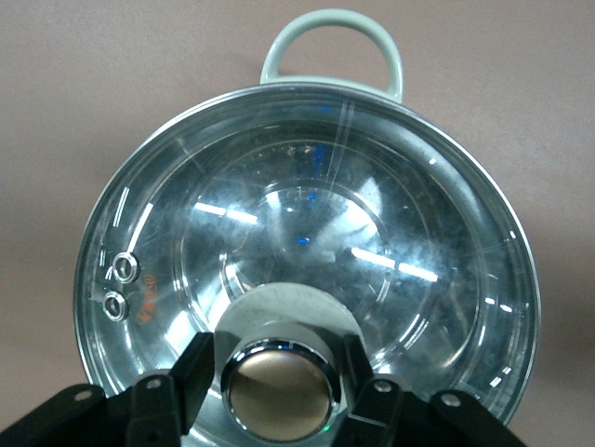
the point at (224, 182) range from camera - 19.0 centimeters
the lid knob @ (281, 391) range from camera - 13.0 centimeters
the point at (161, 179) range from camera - 18.1 centimeters
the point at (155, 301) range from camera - 19.7 centimeters
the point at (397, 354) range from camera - 19.9 centimeters
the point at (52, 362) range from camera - 36.0 centimeters
